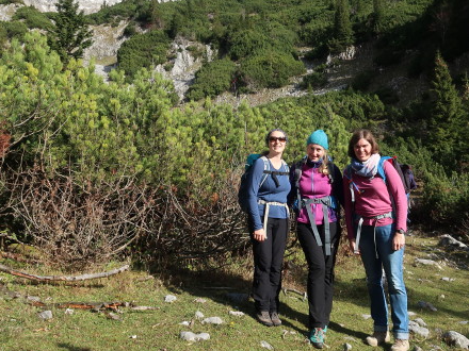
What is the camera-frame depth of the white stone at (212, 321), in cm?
366.0
